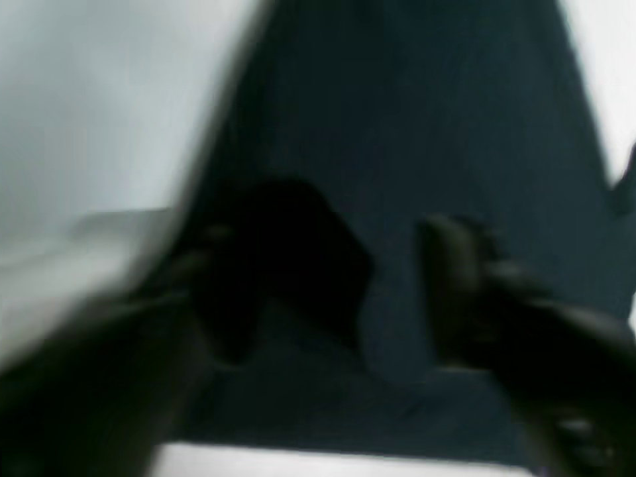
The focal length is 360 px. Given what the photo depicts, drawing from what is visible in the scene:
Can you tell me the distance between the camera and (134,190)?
129mm

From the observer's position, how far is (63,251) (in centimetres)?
12.1

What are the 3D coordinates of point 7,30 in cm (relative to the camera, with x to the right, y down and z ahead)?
(-8.5, -5.7, 10.5)

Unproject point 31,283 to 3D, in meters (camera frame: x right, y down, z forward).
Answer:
(-0.088, 0.014, 0.118)

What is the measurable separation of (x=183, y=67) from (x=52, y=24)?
0.037 meters

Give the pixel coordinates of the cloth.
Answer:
(420, 100)

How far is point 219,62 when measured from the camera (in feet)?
0.450

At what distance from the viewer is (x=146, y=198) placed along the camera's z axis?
0.132 metres

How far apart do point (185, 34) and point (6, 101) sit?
5.7 cm

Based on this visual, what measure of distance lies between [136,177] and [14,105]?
0.035 metres

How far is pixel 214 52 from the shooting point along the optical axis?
0.136 m

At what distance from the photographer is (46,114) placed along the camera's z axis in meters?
0.113

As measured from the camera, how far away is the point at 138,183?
12.9 cm

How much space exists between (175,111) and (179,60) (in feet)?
0.057

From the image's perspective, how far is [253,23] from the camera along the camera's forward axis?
13.9 cm
